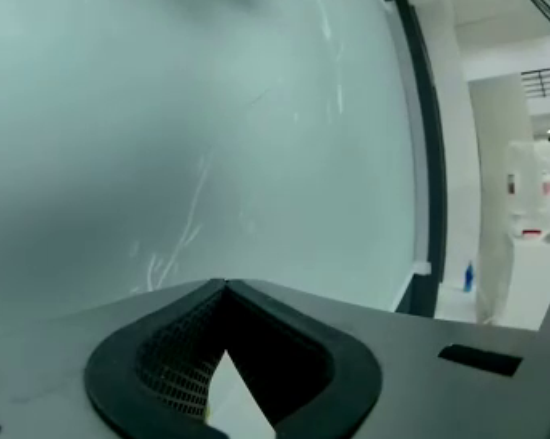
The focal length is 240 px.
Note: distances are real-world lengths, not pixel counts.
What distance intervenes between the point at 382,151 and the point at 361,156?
6.25 inches

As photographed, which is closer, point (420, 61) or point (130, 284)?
point (130, 284)

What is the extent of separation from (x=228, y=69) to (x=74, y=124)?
137mm

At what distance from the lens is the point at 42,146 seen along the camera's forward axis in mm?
86

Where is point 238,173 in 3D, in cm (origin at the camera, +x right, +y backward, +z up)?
(-3.0, -20.1, 3.8)

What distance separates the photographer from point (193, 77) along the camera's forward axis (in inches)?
6.06

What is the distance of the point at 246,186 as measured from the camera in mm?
210

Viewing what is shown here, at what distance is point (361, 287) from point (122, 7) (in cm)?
53.4

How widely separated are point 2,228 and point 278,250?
22.5cm

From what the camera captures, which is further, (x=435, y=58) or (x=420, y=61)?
(x=435, y=58)

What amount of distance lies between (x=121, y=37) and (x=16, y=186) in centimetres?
11.4

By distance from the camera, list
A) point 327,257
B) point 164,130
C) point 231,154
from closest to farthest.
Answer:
point 164,130
point 231,154
point 327,257

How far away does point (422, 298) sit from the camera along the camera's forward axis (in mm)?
1066

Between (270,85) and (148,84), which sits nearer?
(148,84)

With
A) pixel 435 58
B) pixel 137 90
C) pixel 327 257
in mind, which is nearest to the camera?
pixel 137 90

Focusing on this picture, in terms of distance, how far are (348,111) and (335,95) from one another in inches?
2.01

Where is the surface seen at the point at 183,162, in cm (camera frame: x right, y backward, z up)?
(-6.4, -15.8, 3.9)

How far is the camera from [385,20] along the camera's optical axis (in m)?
0.790

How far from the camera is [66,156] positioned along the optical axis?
0.318ft

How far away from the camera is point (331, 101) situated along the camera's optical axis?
0.336m

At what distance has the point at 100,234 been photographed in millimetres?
119

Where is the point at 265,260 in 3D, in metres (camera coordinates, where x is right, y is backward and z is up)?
(-0.009, -0.240, -0.040)

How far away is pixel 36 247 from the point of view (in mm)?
92
